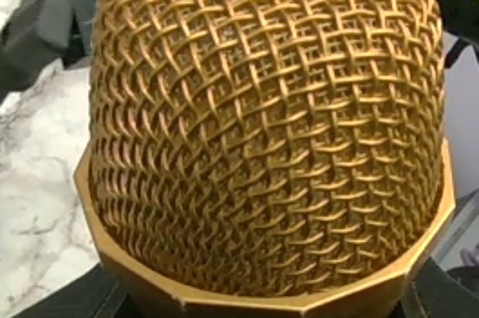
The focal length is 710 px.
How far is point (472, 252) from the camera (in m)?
0.809
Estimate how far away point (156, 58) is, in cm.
7.4
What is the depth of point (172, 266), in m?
0.083
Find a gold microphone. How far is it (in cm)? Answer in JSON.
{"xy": [268, 188], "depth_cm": 7.5}
